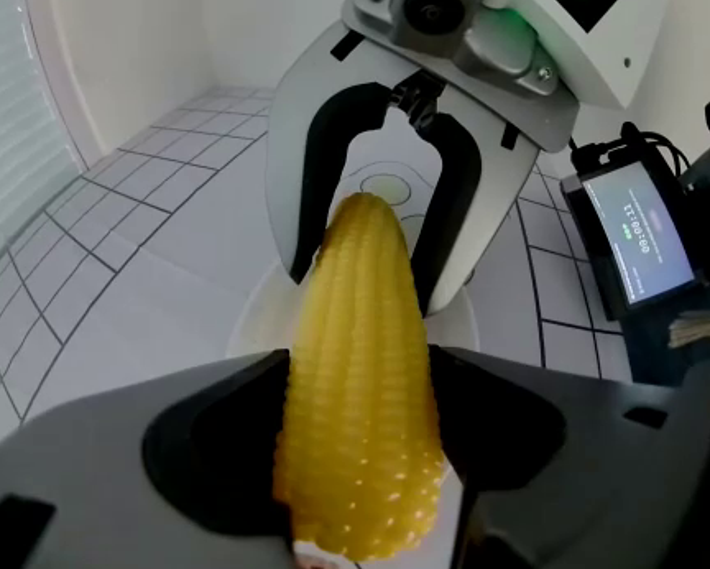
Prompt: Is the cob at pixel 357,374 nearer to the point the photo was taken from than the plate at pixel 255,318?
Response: yes

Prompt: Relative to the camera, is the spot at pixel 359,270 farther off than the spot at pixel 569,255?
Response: no

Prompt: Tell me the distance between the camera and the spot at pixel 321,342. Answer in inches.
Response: 3.3 inches

